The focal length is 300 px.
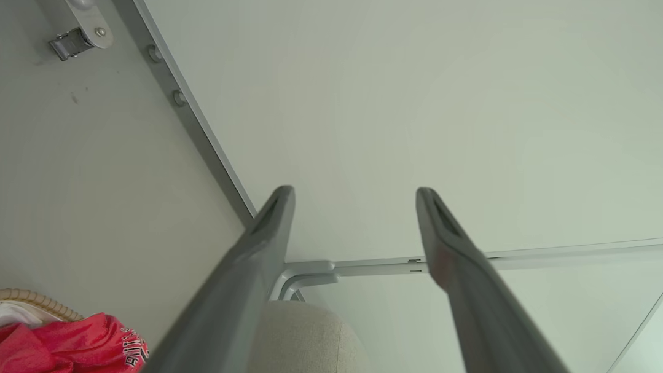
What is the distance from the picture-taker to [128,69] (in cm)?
59.7

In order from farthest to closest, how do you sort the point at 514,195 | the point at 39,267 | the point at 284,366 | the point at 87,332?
1. the point at 514,195
2. the point at 284,366
3. the point at 39,267
4. the point at 87,332

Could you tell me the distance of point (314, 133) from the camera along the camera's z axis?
66.3 centimetres

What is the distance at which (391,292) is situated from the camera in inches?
39.79

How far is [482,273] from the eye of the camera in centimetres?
7.0

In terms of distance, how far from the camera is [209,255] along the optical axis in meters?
0.767

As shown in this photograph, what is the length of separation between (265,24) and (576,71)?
0.557 metres

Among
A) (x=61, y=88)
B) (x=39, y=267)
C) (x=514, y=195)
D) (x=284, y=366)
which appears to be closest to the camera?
(x=39, y=267)

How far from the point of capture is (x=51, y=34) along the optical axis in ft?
1.518

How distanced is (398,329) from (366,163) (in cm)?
78.5

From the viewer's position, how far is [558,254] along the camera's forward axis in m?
0.741

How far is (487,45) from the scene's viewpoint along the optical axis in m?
0.490

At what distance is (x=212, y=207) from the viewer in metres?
0.800

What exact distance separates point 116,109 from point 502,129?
0.749 metres

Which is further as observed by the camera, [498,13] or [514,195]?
[514,195]

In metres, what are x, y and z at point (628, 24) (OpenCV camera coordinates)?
(0.474, -0.259, 0.423)

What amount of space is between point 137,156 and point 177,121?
14.9 cm

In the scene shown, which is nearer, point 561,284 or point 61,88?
point 61,88

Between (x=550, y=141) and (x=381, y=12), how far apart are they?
1.378 feet

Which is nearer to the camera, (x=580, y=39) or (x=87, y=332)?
(x=87, y=332)

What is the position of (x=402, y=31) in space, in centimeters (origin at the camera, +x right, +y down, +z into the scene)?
(12.5, -27.0, 50.3)

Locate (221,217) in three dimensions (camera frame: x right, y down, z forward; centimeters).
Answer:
(-29.6, 8.5, 82.9)

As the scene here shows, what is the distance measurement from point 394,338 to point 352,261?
51.3cm
